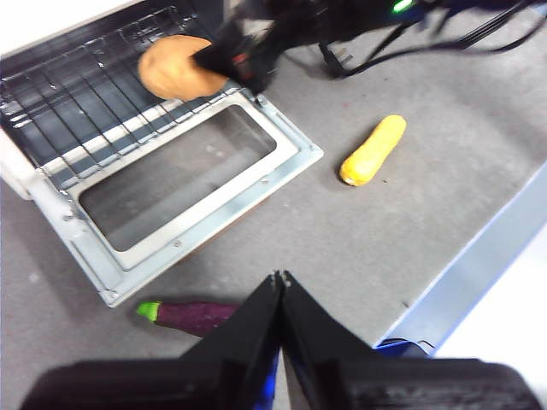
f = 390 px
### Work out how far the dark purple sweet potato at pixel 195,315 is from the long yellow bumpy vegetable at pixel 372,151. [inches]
11.5 inches

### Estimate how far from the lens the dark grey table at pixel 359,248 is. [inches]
18.6 inches

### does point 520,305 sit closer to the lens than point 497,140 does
yes

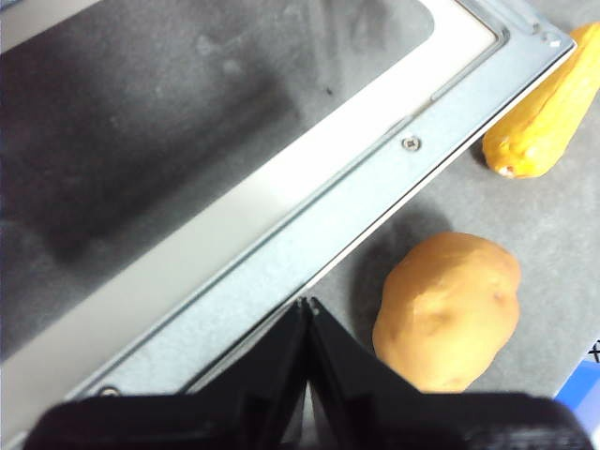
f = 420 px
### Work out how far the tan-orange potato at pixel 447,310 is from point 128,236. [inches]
6.3 inches

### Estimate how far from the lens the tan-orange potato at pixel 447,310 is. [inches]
8.3 inches

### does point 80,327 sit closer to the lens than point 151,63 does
yes

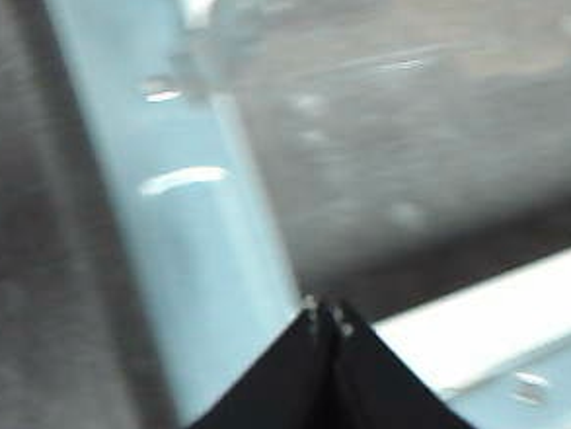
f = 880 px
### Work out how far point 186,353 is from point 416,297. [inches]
3.9 inches

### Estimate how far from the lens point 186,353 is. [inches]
7.3 inches

